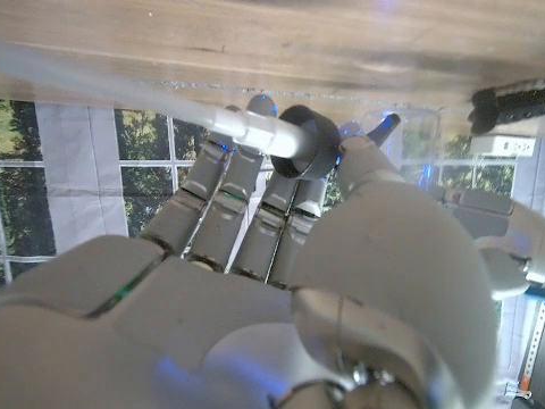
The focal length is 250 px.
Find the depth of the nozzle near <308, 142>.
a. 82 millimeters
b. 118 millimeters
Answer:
b. 118 millimeters
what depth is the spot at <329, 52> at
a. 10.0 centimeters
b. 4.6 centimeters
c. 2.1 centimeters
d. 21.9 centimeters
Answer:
d. 21.9 centimeters
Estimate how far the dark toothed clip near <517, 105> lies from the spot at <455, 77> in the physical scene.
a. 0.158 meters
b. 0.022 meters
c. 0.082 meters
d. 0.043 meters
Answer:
c. 0.082 meters
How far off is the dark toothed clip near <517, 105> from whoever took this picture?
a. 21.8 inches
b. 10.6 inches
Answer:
b. 10.6 inches
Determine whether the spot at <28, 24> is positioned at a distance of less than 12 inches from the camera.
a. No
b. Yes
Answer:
b. Yes
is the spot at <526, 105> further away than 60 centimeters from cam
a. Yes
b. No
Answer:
b. No
